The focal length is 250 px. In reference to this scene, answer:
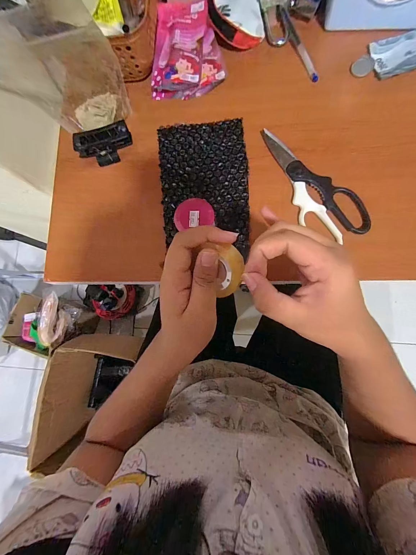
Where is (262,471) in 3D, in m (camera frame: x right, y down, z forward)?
(0.051, 0.182, 0.236)

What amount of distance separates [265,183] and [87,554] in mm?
401

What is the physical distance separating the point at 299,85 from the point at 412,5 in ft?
0.522

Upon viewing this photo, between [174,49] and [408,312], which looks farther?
[408,312]

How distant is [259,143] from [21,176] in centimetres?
34.0

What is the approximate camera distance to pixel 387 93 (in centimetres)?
35.7

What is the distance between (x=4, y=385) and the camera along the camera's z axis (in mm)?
1055

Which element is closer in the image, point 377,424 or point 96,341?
point 377,424

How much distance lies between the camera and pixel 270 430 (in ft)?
0.911

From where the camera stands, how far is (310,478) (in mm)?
228

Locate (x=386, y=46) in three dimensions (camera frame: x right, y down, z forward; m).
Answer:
(0.255, -0.330, 0.359)

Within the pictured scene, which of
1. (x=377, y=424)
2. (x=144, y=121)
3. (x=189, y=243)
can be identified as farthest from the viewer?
(x=144, y=121)

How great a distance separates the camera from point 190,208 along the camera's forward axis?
1.050 feet

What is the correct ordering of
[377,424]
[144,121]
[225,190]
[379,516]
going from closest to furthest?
[379,516] → [377,424] → [225,190] → [144,121]

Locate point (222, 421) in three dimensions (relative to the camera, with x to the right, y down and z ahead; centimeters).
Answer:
(1.6, 16.6, 28.9)

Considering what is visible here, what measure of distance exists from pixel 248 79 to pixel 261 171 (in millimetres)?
155

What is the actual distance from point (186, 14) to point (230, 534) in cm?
61.8

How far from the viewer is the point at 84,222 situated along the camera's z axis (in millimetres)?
376

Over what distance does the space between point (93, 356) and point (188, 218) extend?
0.792 metres

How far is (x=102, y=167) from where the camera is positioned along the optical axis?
0.389 m

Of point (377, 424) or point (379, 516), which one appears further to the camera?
point (377, 424)

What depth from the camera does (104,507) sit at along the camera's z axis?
0.190 m

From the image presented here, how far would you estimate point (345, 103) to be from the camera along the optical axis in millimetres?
366
